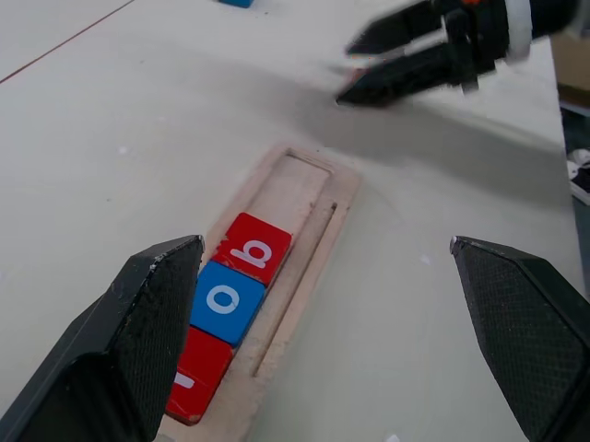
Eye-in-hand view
From the camera, how far is pixel (261,104)?
a. 16.3 centimetres
b. 63.7 centimetres
c. 25.7 centimetres
d. 40.5 centimetres
c. 25.7 centimetres
Work out how far pixel (310,97) is from the camera's viewpoint.
a. 12.9 centimetres
b. 27.1 centimetres
b. 27.1 centimetres
What's the distance to pixel (125,337) from the camera position?
a. 6.0 centimetres
b. 3.3 centimetres
a. 6.0 centimetres
How far is it from pixel (327,124) over to pixel (404,347)?
a. 15.6 centimetres
b. 30.9 centimetres
c. 121.1 centimetres
d. 61.2 centimetres
a. 15.6 centimetres
how far away is pixel (404,347) from the camera in this shot
a. 4.0 centimetres
b. 17.2 centimetres
c. 8.3 centimetres
b. 17.2 centimetres
